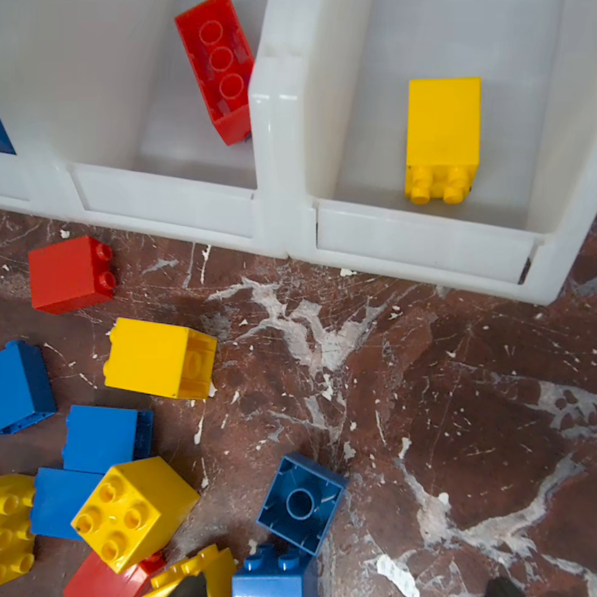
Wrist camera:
If the yellow square plastic brick at (443, 101)'s image x-coordinate (increasing rightward) were mistakenly reported using the blue brick at (14, 396)'s, would the value be too large or too small?
too small
Scanning the photo from top to bottom, do you reach the yellow square plastic brick at (443, 101) before the blue brick at (14, 396)?
yes
If the aim is to nudge the blue brick at (14, 396) so it ends up further from the yellow square plastic brick at (443, 101), should the gripper contact the blue brick at (14, 396) on its left or right side from the camera's perspective?
right
